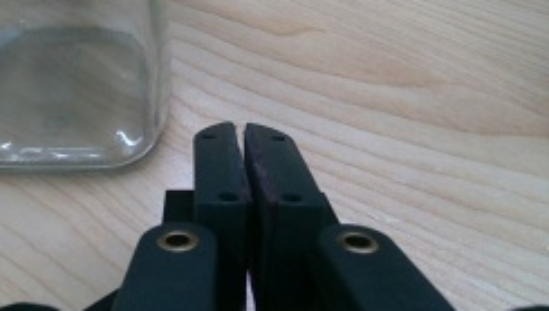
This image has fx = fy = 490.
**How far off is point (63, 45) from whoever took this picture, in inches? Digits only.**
4.1

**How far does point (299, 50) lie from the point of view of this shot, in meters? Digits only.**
0.191

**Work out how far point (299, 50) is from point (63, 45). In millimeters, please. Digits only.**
105

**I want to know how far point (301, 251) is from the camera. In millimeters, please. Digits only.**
78

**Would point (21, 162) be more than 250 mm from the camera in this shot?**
no

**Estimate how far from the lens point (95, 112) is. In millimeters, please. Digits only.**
124

